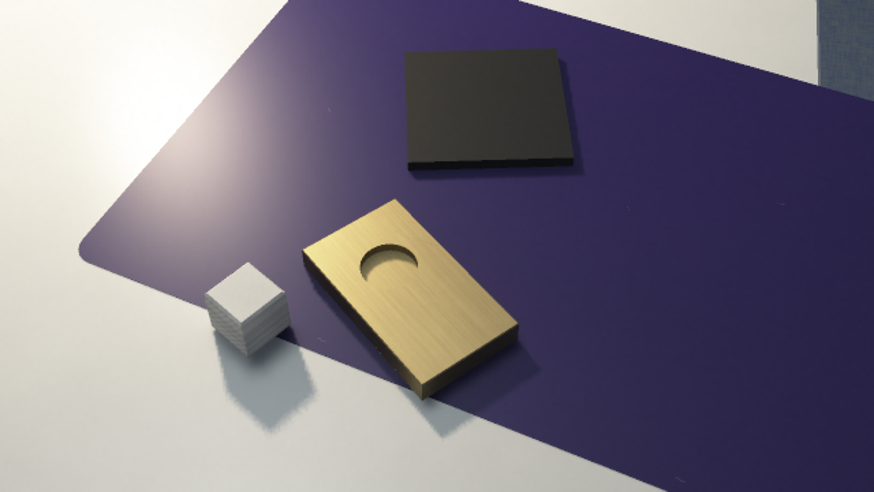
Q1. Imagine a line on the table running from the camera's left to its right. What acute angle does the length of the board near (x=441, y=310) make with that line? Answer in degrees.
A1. 53 deg

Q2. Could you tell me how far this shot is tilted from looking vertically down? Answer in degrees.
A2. 40 deg

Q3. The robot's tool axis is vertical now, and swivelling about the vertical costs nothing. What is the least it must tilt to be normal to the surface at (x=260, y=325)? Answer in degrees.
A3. 90 deg

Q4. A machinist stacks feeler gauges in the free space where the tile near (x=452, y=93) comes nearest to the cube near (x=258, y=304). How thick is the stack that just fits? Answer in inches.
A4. 4.2 inches

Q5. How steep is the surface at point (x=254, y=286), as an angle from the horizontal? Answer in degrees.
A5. 0 deg

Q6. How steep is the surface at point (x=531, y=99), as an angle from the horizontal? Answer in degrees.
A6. 0 deg

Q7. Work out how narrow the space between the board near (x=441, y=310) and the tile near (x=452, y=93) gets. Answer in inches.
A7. 1.2 inches

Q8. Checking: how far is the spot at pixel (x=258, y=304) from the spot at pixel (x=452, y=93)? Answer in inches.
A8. 7.0 inches

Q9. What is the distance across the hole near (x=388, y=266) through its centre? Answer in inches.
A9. 1.1 inches

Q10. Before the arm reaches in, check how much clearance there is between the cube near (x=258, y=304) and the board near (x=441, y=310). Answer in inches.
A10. 0.9 inches

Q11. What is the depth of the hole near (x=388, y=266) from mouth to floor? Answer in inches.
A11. 0.2 inches

